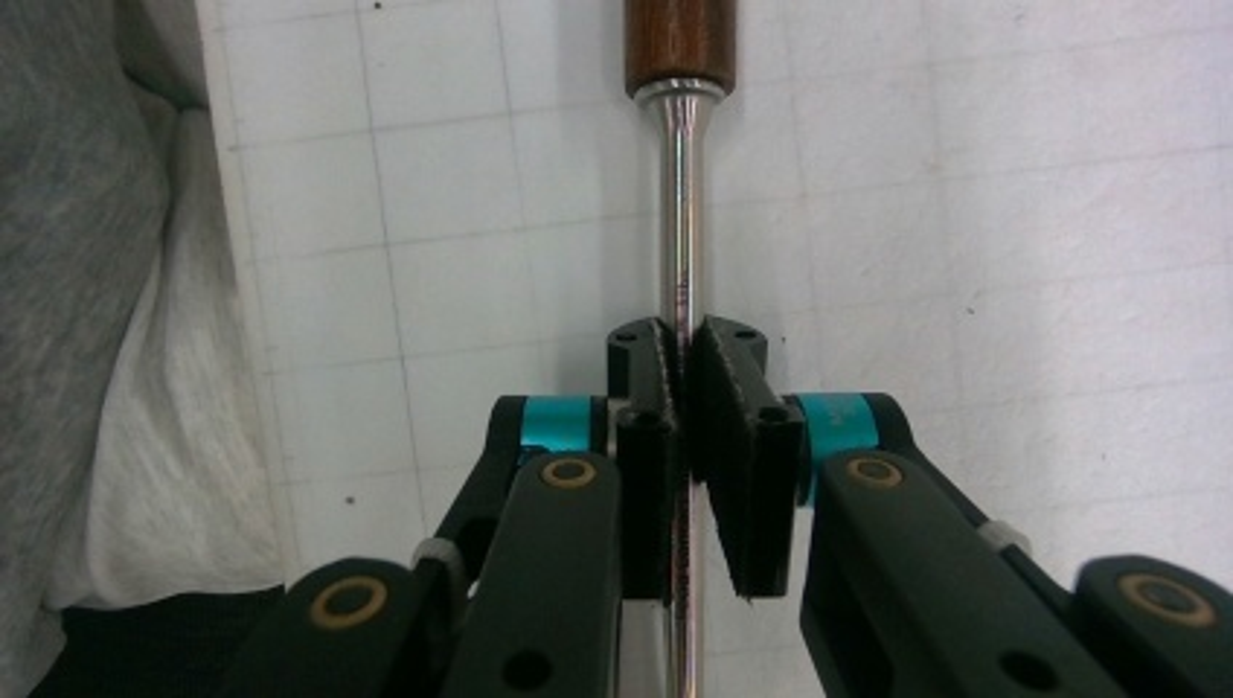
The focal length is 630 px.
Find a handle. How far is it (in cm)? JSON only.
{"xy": [679, 30], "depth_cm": 8.5}
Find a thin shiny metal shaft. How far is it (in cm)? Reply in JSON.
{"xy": [679, 100], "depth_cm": 8.8}
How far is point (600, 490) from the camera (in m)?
0.064
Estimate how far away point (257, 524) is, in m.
0.194
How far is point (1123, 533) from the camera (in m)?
0.110
